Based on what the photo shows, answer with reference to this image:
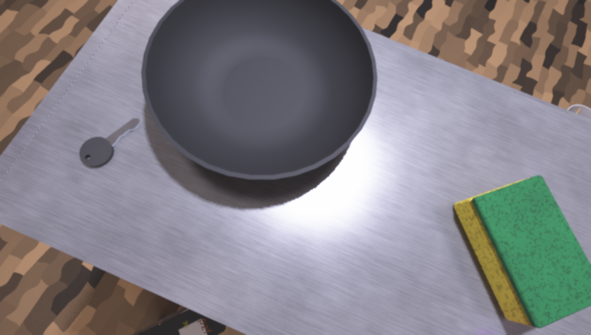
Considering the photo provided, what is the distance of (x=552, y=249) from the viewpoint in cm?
21.9

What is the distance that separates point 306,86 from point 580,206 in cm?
25.3

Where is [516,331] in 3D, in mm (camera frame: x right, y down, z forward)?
(165, 122, 231)

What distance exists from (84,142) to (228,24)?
0.494 feet

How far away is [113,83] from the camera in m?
0.26

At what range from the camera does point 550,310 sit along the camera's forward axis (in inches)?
8.16

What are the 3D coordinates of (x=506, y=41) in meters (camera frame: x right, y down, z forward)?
(0.756, -0.451, 1.114)

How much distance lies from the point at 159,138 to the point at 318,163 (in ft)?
0.44

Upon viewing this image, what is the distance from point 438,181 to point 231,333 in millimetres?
724

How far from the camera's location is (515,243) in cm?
21.8

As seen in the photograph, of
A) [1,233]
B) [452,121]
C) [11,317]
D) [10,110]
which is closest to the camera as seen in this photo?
[452,121]

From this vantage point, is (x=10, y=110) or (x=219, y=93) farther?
(x=10, y=110)

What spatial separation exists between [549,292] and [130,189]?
307mm

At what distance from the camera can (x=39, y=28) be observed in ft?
3.23

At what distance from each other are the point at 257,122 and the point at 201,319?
0.43 meters

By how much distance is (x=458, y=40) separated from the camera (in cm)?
109.9

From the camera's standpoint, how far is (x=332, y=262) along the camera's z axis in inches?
9.24

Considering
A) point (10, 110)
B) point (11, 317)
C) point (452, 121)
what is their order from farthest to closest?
point (10, 110) → point (11, 317) → point (452, 121)

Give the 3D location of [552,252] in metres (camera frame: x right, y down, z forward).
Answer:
(0.181, 0.060, 0.218)

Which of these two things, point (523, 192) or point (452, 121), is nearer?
point (523, 192)

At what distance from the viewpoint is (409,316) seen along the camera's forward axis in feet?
0.75

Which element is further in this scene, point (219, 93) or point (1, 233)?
point (1, 233)

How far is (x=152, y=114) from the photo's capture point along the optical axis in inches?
8.36
